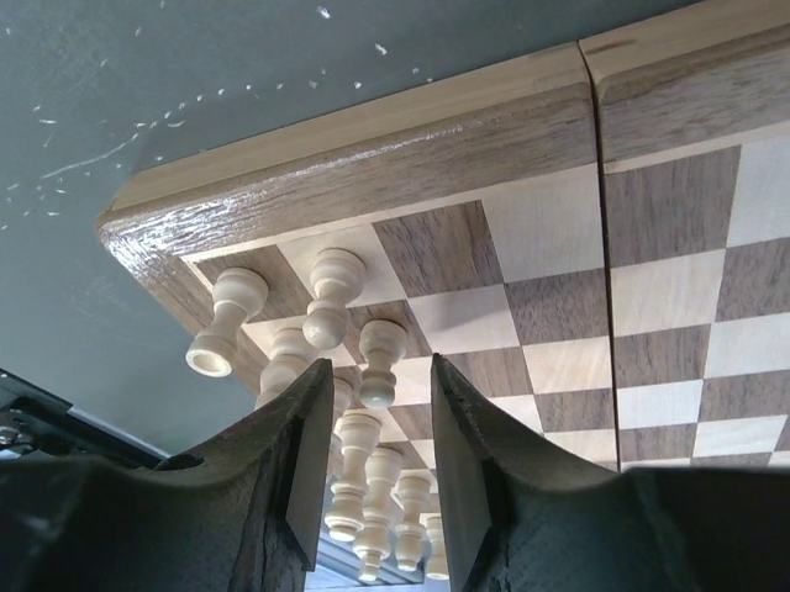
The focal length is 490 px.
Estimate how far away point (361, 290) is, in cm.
14.0
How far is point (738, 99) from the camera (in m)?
0.10
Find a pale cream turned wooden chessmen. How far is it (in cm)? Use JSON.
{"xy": [240, 292], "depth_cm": 14.5}
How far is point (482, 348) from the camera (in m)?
0.16
